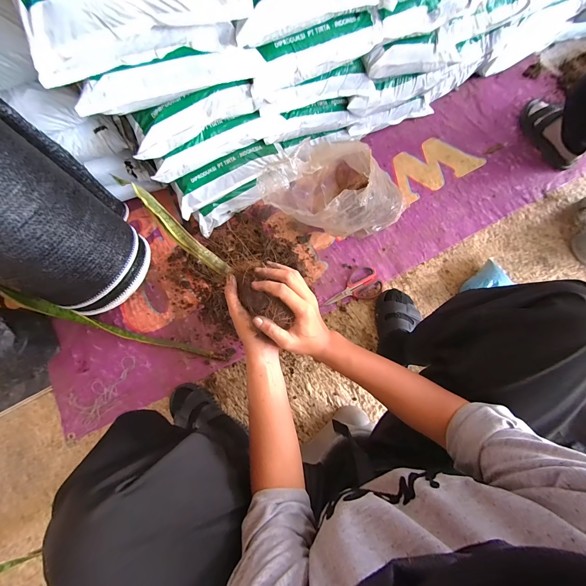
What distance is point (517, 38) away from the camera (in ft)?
2.89

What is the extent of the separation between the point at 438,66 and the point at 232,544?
1.18 m

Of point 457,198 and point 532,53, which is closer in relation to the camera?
point 457,198

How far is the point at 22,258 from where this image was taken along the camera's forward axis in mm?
519

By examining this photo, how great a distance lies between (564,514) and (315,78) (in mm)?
837

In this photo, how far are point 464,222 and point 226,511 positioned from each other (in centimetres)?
89.7

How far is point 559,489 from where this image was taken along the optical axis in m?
0.22

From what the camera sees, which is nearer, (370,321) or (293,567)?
(293,567)

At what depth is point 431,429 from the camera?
0.36m

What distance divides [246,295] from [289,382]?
43.3 cm

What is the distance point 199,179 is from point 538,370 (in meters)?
0.78

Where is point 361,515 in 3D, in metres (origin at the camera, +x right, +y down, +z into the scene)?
(0.069, 0.224, 0.277)

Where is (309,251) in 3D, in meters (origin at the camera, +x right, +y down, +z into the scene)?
(0.050, -0.124, 0.819)

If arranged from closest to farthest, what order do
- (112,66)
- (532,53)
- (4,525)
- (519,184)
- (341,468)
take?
(341,468) < (112,66) < (4,525) < (519,184) < (532,53)

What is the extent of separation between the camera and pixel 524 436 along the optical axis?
0.928 ft

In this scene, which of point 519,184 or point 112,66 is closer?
point 112,66

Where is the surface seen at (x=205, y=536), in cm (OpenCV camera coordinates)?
(-9.9, 27.8, 31.5)

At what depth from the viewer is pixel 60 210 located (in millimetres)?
536

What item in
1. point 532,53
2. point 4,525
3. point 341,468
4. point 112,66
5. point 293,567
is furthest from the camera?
point 532,53

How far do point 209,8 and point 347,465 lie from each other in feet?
2.55

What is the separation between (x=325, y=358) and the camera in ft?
1.26

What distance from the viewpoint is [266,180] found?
0.71 meters

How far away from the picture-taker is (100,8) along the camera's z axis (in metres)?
0.41
